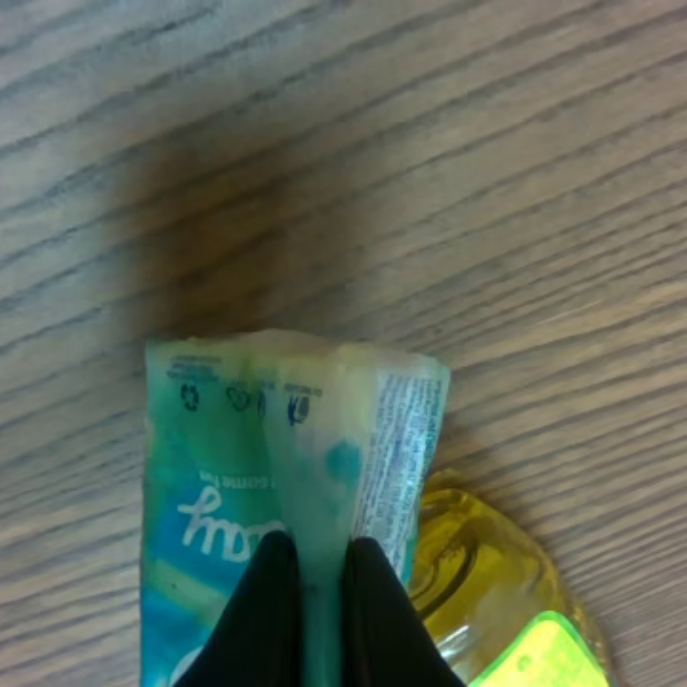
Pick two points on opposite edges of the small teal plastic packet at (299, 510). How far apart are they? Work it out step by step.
True size: about 4.6 cm
Opposite edges: (143, 507), (414, 513)
Size in pixels = sqrt((414 - 143)^2 + (513 - 507)^2) = 271 px
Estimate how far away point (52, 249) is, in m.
0.14
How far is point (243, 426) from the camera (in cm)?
9.6
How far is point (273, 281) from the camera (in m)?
0.15
